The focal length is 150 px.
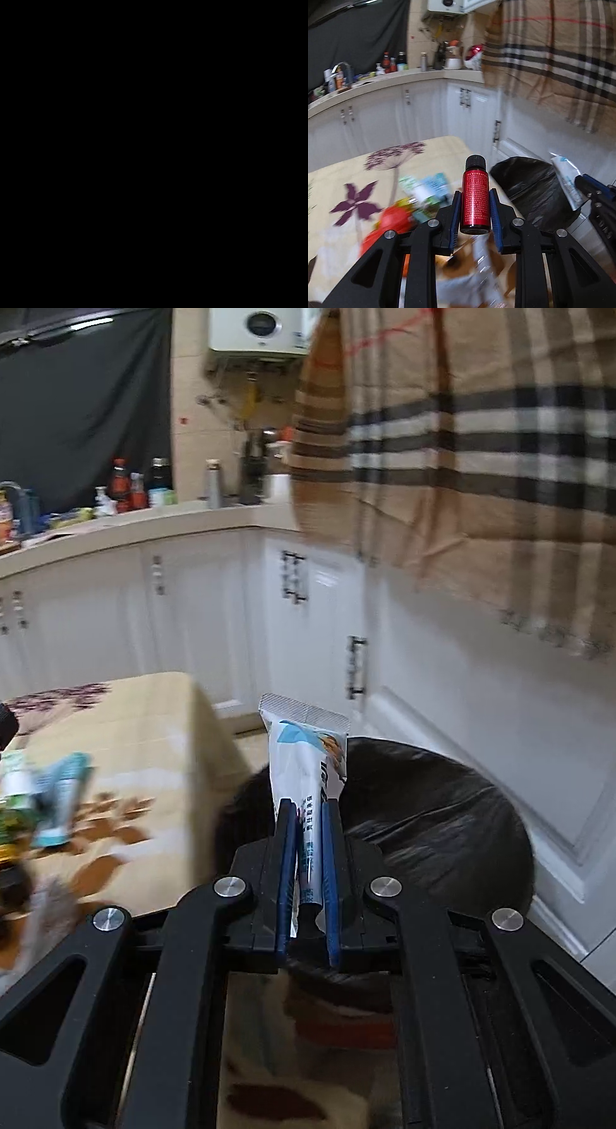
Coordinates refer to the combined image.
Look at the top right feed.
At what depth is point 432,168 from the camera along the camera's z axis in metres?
0.297

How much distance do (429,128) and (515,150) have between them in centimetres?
78.6

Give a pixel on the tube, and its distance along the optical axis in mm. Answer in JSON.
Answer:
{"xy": [566, 182], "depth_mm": 157}

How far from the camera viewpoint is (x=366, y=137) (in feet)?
3.045

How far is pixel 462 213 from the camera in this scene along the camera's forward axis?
9.9cm

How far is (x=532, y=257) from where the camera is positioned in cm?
4.4

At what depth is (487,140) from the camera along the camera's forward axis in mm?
798

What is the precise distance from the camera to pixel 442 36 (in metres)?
1.197

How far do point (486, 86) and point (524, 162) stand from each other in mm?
326

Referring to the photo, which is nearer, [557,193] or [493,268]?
[493,268]

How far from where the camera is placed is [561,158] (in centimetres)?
17.2

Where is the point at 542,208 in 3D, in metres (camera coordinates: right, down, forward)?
(0.251, 0.172, 0.379)

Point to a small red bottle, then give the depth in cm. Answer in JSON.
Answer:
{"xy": [475, 199], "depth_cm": 10.3}

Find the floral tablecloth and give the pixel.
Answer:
(342, 180)

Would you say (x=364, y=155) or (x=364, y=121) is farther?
(x=364, y=121)

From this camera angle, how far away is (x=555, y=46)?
261mm

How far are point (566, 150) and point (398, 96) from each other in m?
1.044

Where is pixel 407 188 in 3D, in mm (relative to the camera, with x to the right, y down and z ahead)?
(-91, 57, 224)

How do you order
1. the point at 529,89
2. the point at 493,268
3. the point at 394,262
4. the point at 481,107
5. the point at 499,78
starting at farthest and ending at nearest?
the point at 481,107 → the point at 499,78 → the point at 529,89 → the point at 493,268 → the point at 394,262

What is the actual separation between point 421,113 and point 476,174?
42.20 inches

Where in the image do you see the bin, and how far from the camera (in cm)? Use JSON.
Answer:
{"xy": [535, 190], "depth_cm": 41.6}
